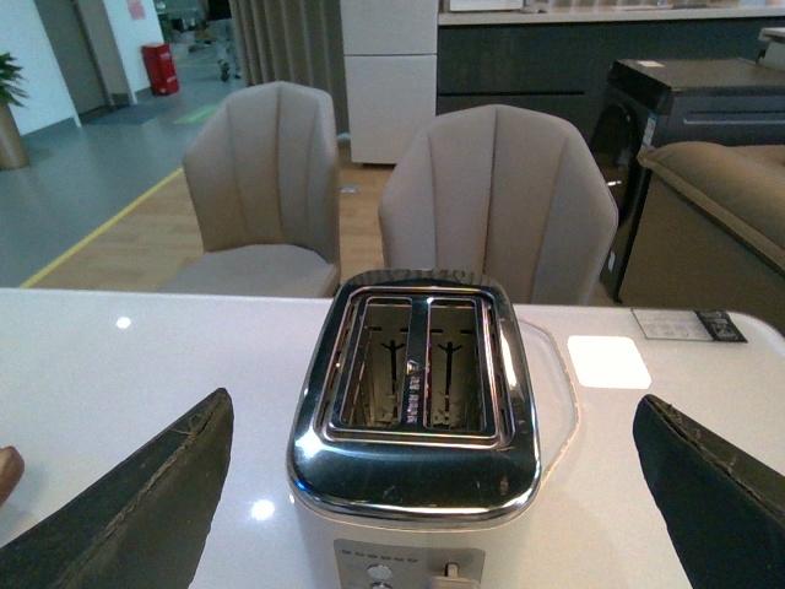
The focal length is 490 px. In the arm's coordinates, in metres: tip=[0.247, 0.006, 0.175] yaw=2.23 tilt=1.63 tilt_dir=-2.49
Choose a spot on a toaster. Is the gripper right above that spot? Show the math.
Toaster: at (415, 417)
Going straight down, the gripper lands: below the image
Gap right in the image ≈ 0.002 m
Gap up in the image ≈ 0.161 m
Image right, in the arm's axes = (cos(yaw), sin(yaw)) = (cos(2.23), sin(2.23)) = (-0.612, 0.790)
Image up, in the arm's axes = (-sin(yaw), cos(yaw)) = (-0.790, -0.612)
Move = gap right · image right + gap up · image up = 0.002 · (-0.612, 0.790) + 0.161 · (-0.790, -0.612) = (-0.128, -0.097) m
Goal = tip + move = (0.247, 0.006) + (-0.128, -0.097) = (0.119, -0.091) m
Length of the move = √((-0.128)² + (-0.097)²) = 0.161 m
Lined up (within 0.02 m)? 0.161 ≥ 0.02, so no
